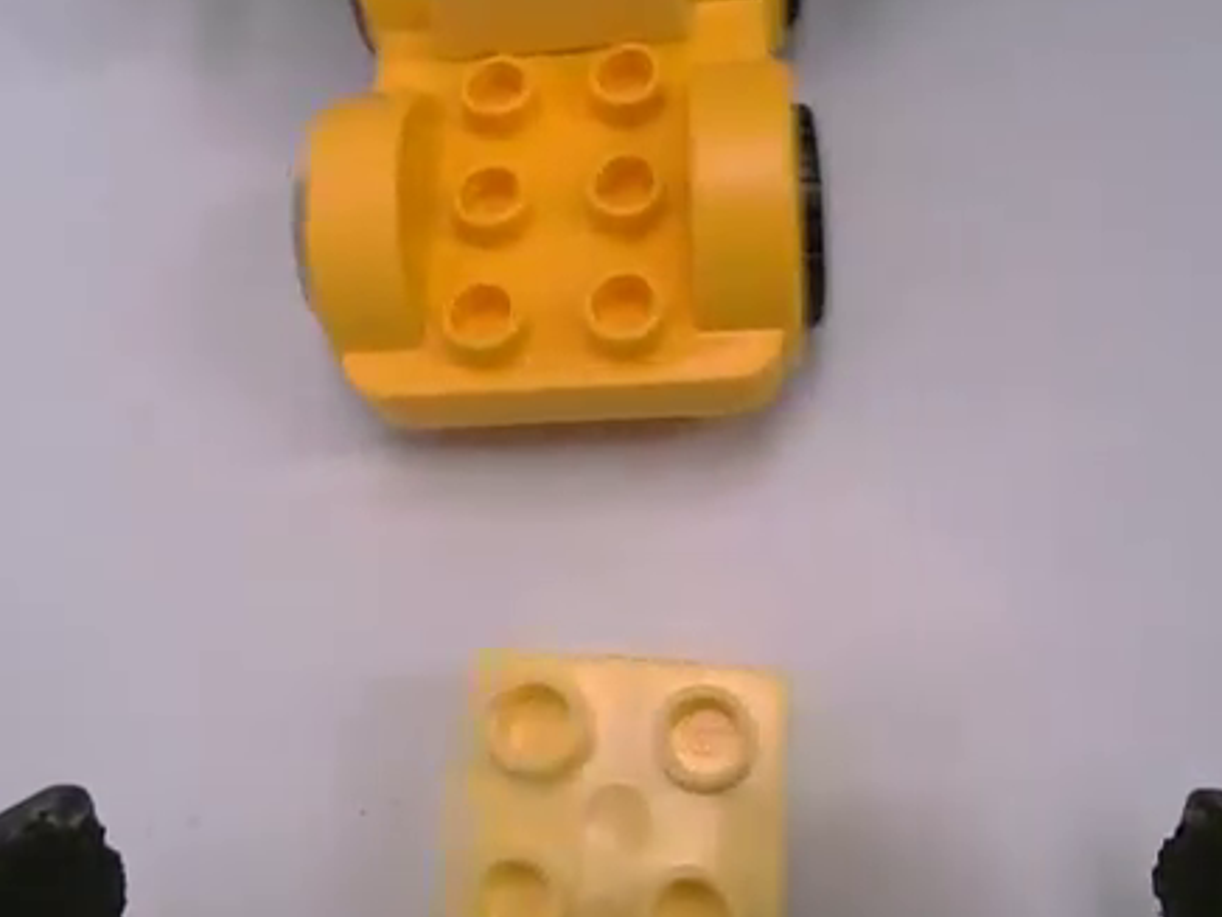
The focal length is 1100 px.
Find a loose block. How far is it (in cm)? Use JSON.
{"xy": [618, 898], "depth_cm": 10.1}
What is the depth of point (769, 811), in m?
0.10
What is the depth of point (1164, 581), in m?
0.12
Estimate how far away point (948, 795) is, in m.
0.12
